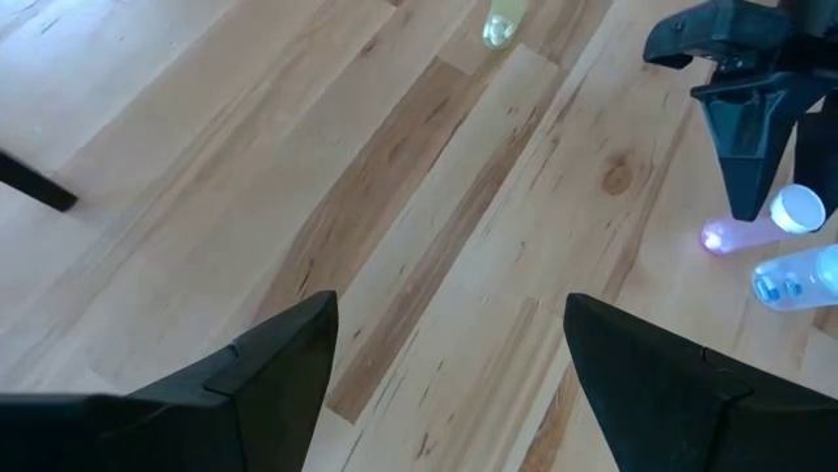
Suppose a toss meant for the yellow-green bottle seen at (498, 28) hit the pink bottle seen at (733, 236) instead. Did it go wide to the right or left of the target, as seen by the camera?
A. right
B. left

A.

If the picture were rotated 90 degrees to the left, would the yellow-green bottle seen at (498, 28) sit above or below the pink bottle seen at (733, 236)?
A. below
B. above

A.

